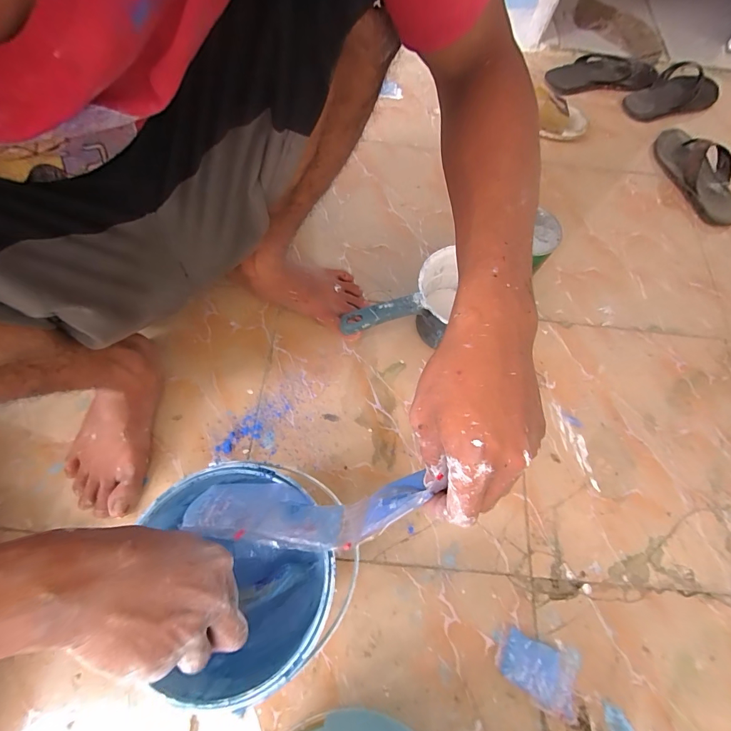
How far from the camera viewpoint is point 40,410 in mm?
542

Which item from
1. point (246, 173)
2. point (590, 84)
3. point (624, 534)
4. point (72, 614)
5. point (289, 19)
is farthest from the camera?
point (590, 84)

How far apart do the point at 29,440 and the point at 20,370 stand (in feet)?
1.026

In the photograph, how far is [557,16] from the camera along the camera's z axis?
3.467 ft

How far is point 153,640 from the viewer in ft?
0.756

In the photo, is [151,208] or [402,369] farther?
[402,369]

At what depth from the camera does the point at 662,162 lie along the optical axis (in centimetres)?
86.6

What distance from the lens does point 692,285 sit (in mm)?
718

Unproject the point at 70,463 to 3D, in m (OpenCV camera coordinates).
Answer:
(-0.395, 0.131, 0.496)

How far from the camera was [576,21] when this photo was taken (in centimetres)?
106.2

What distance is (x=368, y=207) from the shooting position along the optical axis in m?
0.732

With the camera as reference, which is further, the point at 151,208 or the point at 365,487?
the point at 365,487

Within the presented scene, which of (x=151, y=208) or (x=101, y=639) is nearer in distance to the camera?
(x=101, y=639)

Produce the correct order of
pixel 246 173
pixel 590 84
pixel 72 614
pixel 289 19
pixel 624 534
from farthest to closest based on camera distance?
pixel 590 84
pixel 624 534
pixel 246 173
pixel 289 19
pixel 72 614

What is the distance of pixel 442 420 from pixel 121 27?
27.2 centimetres

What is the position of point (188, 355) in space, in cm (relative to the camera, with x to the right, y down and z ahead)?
(-28.1, -1.6, 58.6)

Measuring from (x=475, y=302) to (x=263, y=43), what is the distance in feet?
0.791

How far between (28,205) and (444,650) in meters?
0.614

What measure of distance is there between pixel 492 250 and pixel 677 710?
0.604 m

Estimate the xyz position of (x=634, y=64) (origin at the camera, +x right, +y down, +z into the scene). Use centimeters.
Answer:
(69.2, -77.6, 95.4)

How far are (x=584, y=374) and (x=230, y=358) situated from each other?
0.581m

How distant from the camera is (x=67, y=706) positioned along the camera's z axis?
1.379ft

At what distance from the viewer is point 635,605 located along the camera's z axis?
1.597 feet
